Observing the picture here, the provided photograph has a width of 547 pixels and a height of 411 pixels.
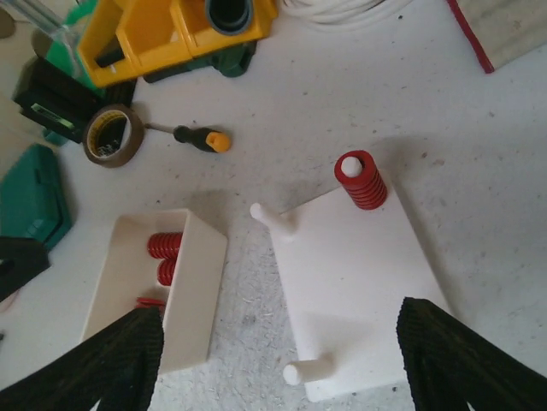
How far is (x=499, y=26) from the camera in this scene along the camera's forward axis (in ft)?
0.929

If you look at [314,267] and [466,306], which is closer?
[466,306]

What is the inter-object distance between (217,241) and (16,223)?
395 millimetres

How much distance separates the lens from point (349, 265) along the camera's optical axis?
0.274 m

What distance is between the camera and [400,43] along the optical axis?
0.343 m

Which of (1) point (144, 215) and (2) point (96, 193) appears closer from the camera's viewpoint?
(1) point (144, 215)

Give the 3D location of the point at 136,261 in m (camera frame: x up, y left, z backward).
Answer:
(-0.062, 0.146, -0.357)

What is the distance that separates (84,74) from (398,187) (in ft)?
1.953

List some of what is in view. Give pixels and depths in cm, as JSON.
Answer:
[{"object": "white box", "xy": [192, 291], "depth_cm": 30.3}, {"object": "tape roll", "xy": [107, 135], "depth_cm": 53.6}, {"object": "large red spring", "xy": [359, 181], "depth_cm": 24.2}, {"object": "white peg plate", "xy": [359, 274], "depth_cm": 26.8}]

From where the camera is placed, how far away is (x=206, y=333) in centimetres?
31.9

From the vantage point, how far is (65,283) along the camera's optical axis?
0.481 metres

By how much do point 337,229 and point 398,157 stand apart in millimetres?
87

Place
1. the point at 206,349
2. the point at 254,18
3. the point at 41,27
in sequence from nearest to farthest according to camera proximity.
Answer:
the point at 206,349, the point at 254,18, the point at 41,27

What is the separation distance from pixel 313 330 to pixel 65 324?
366 mm

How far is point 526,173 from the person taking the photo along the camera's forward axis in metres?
0.246

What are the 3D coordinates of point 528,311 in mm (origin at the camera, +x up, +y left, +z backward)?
(-71, -171, -217)

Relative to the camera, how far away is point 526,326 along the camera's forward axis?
21.6 cm

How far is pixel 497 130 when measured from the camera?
0.267 metres
